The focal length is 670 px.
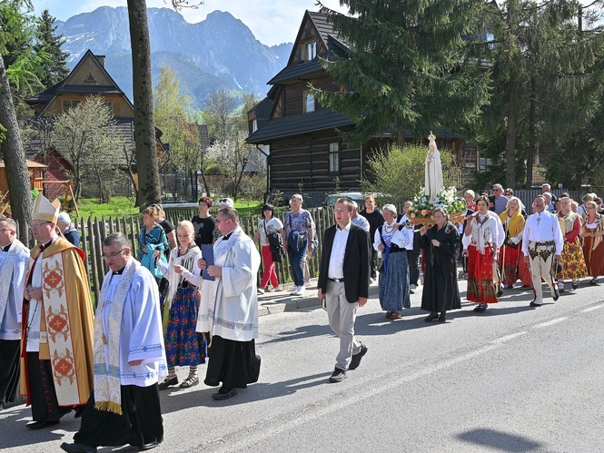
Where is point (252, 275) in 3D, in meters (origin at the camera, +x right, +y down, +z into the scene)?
(-0.50, 0.50, 6.85)

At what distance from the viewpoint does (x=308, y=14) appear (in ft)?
117

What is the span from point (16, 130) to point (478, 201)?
10004 millimetres

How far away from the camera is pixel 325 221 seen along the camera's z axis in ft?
52.8

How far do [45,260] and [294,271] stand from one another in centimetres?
744

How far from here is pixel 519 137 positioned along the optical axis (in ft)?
104

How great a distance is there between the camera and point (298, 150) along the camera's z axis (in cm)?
3731

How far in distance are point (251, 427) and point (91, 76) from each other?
5358 centimetres

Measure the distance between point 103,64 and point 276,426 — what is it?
58.8 metres

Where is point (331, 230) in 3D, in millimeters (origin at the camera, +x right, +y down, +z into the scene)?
(346, 43, 7983)

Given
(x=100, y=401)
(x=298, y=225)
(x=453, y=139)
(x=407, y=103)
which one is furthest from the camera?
(x=453, y=139)

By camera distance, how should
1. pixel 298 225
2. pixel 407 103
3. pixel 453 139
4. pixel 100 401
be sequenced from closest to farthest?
1. pixel 100 401
2. pixel 298 225
3. pixel 407 103
4. pixel 453 139

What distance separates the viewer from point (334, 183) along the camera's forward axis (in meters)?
34.4

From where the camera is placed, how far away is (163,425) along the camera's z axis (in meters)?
6.02

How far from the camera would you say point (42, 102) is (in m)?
55.5

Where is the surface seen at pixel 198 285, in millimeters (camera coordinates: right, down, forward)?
(-1090, 621, 7015)

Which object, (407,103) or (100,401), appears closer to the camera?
(100,401)

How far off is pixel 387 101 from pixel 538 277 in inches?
515

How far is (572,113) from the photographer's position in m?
28.4

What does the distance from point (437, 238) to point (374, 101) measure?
14.5 metres

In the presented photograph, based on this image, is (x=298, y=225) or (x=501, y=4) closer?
(x=298, y=225)

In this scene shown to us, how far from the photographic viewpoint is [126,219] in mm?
12512

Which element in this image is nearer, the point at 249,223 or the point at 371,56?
the point at 249,223
